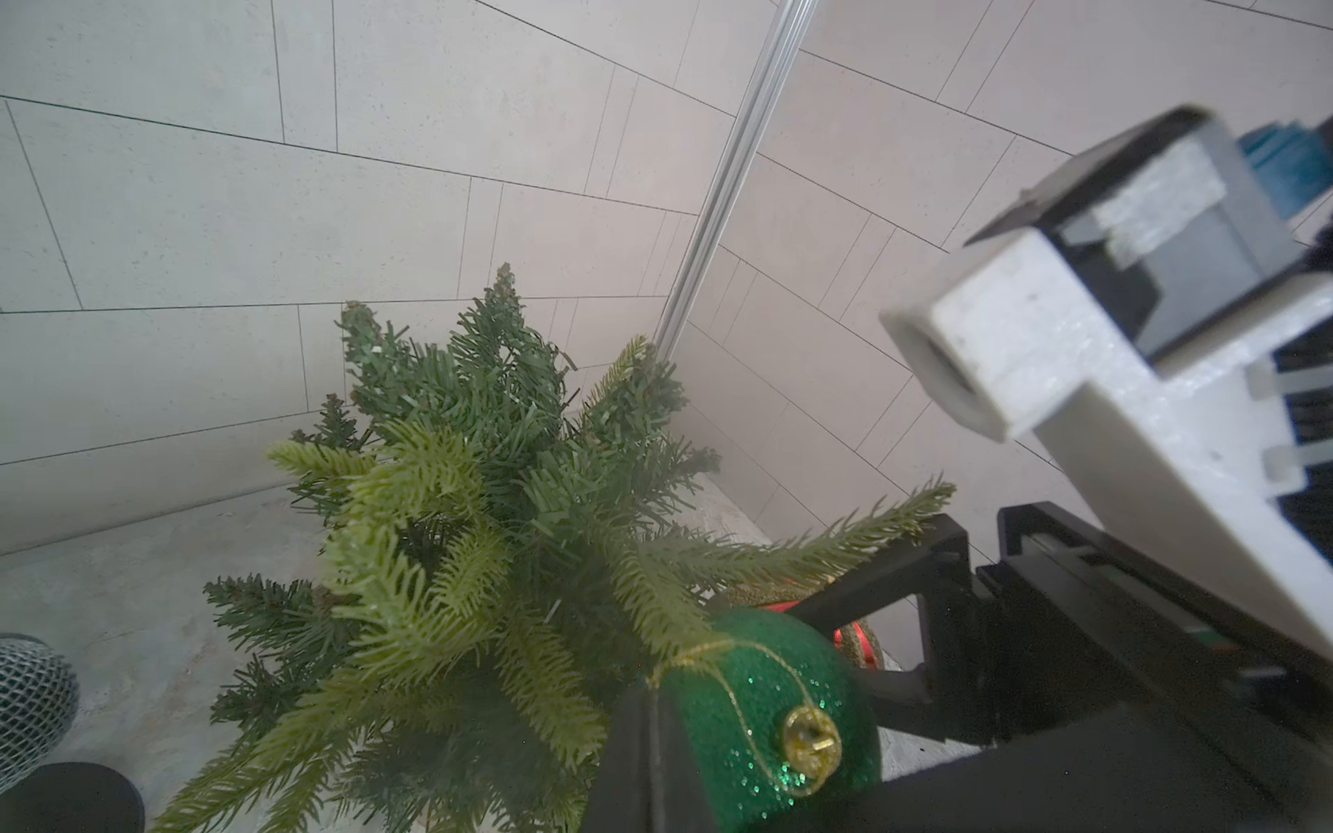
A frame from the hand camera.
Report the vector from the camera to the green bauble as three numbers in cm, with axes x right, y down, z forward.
(2.2, 6.8, 9.5)
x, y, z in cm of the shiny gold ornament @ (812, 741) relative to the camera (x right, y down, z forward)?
(3.4, 6.0, 9.6)
